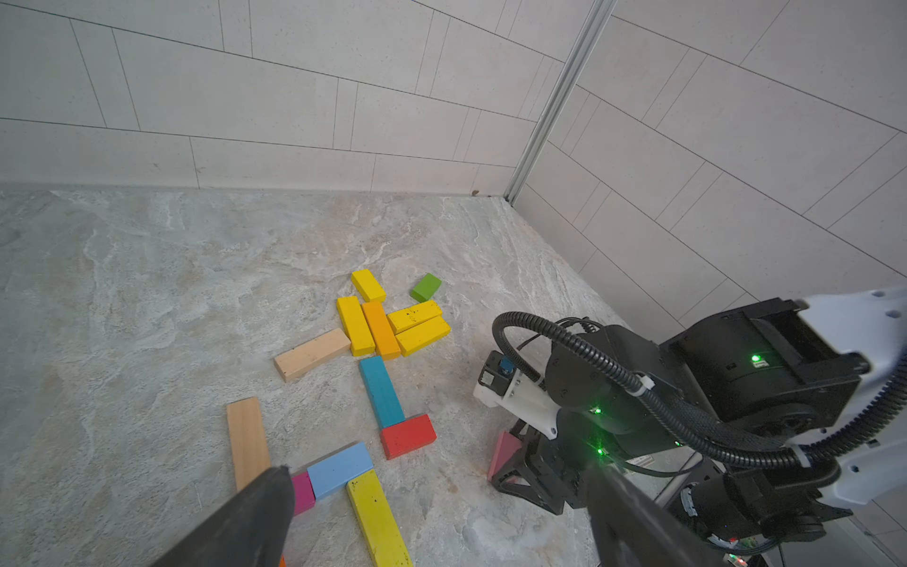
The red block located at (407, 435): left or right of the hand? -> From what I can see, left.
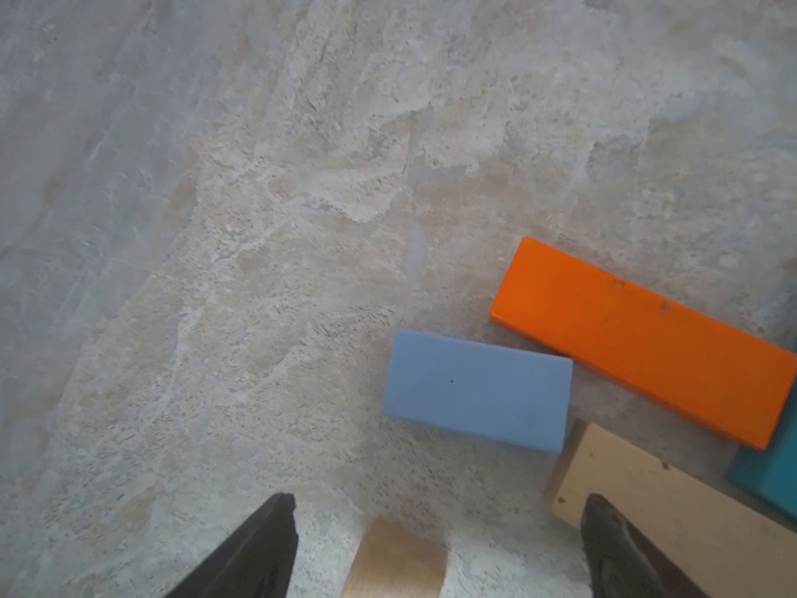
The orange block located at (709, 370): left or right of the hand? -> From what I can see, right.
